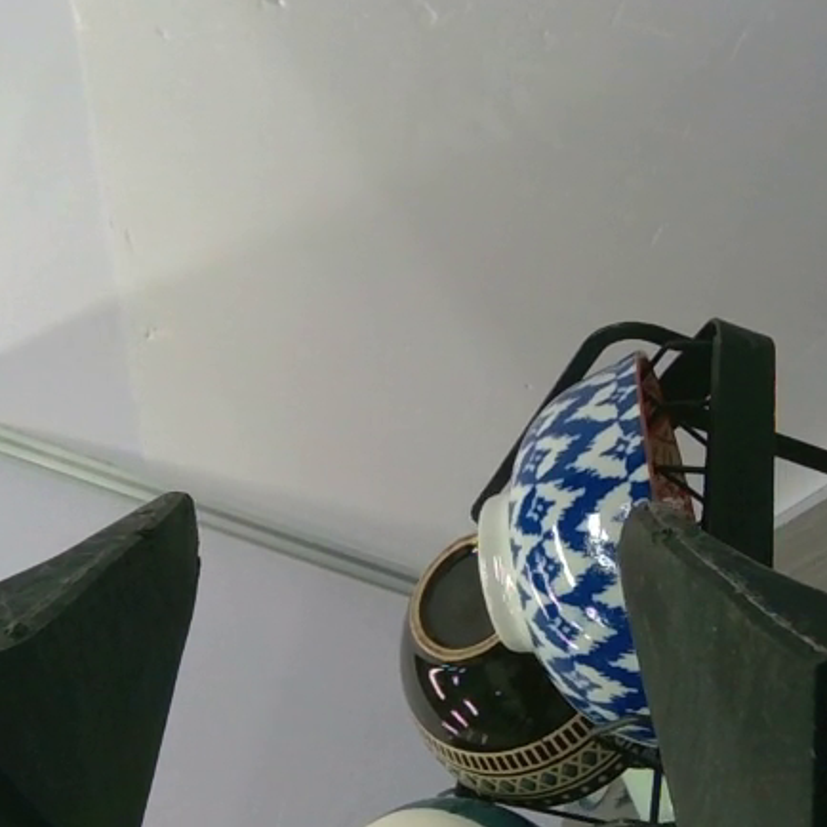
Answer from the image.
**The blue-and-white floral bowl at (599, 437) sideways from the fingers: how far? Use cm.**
right by 4.7

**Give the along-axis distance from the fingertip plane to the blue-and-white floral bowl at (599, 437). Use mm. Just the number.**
47

